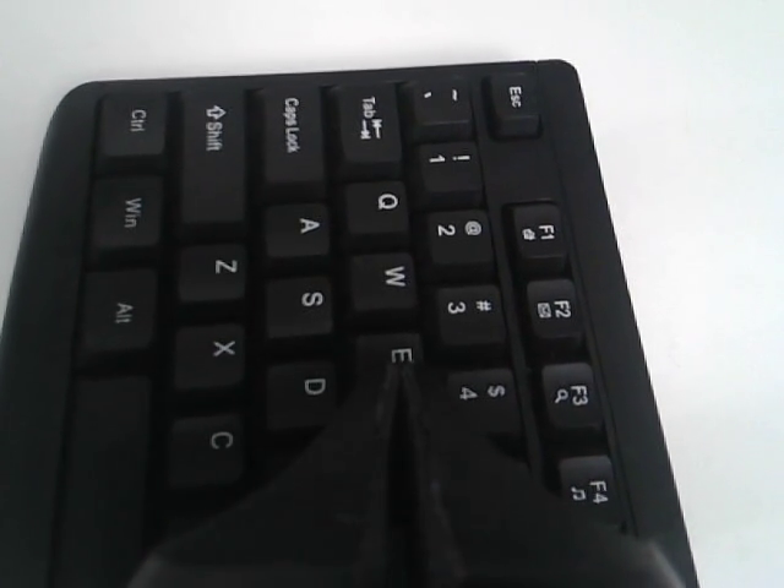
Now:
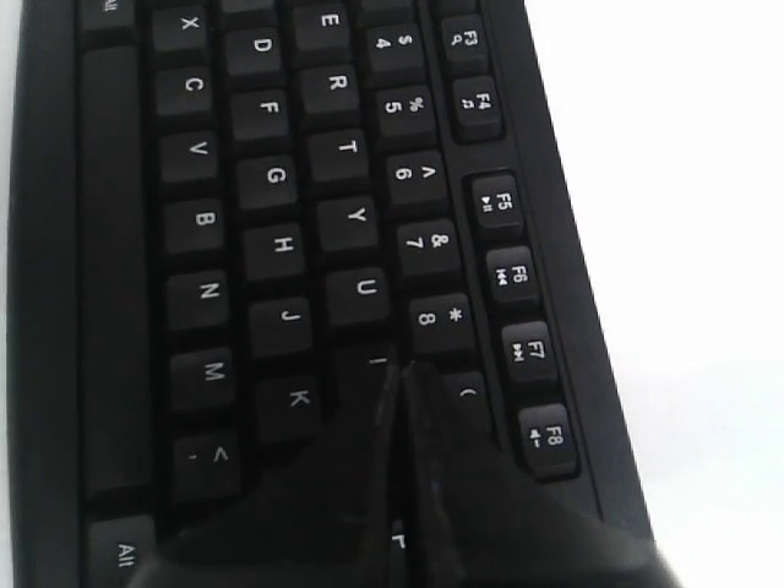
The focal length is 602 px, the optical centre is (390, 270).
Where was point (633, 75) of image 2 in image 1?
[758, 412]
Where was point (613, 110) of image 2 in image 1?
[736, 460]
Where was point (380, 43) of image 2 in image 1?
[464, 393]
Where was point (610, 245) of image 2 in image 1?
out of view
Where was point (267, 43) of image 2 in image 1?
[321, 383]
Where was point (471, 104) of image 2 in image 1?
[582, 495]
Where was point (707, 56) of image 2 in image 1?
out of view
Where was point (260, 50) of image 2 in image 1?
[311, 393]
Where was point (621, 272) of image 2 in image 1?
out of view
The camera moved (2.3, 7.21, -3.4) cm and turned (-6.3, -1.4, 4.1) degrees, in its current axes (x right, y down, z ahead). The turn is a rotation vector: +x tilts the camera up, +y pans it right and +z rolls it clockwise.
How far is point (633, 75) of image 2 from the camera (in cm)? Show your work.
Same point in image 1: (758, 412)
Lens distortion: small
With the camera's turn undone = (758, 412) rotated by (6.3, 1.4, -4.1) degrees = (779, 318)
Disparity in y = 318 - 75 = 243 px
Pixels from centre = 318 - 270 = 48 px
Depth = (focal length * move down - pixels from centre * move ahead) / disparity = (602 * 7.21 - 48 * (-3.4)) / 243 = (4340.42 - (-163.2)) / 243 = 4503.62 / 243 = 18.5 cm
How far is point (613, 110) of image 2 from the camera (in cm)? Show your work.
Same point in image 1: (736, 460)
Lens distortion: small
With the camera's turn undone = (736, 460) rotated by (6.3, 1.4, -4.1) degrees = (757, 366)
Disparity in y = 366 - 110 = 256 px
Pixels from centre = 366 - 270 = 96 px
Depth = (focal length * move down - pixels from centre * move ahead) / disparity = (602 * 7.21 - 96 * (-3.4)) / 256 = (4340.42 - (-326.4)) / 256 = 4666.82 / 256 = 18.2 cm
